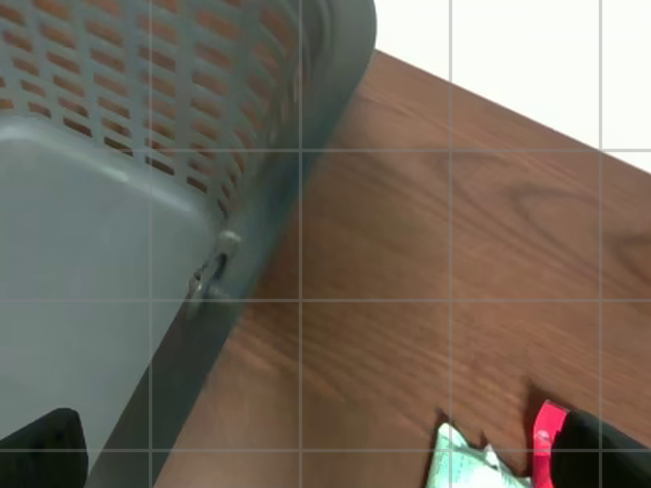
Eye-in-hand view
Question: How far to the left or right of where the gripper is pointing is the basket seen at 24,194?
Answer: Should be 23.7 centimetres to the left.

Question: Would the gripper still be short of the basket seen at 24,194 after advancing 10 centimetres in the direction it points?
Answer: yes

